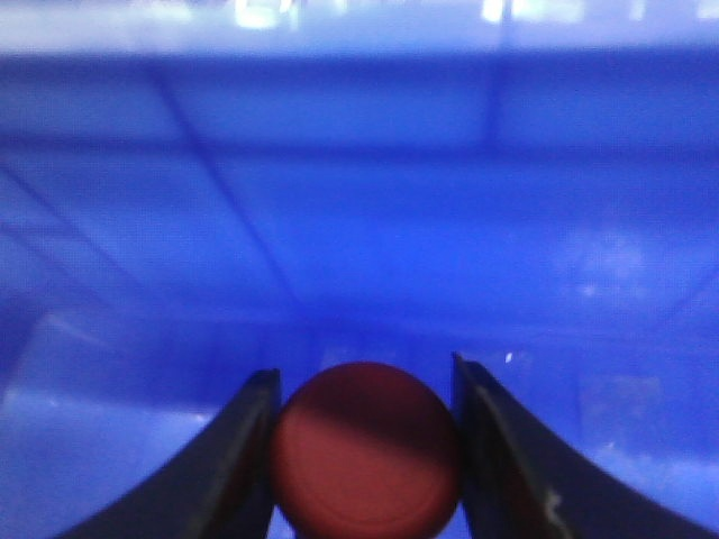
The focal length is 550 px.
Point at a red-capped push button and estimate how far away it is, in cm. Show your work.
Position in the image: (365, 457)
Opposite edges: (271, 450), (458, 450)
Apparent span = 458 - 271 = 187 px
Real span ≈ 3.4 cm
Distance from the camera = focal length × real span / apparent span = 550 × 3.4 / 187 = 10.0 cm
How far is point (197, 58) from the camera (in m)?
0.11
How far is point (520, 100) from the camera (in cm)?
10.6
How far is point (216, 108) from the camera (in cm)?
11.9
